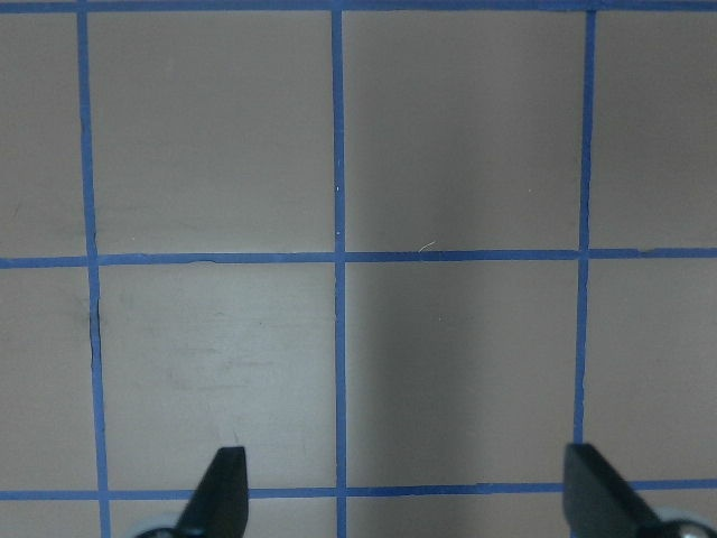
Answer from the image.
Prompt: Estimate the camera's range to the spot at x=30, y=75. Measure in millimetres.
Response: The depth is 490 millimetres.

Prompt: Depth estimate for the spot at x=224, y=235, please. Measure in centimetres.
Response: It's 50.6 centimetres away.

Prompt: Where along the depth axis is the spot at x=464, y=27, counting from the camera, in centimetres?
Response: About 49.4 centimetres.

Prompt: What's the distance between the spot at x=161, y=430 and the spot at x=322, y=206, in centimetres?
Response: 27.6 centimetres or so.

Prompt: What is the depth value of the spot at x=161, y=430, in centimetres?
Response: I'd say 51.9 centimetres.

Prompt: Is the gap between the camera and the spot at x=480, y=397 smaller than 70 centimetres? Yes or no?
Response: Yes

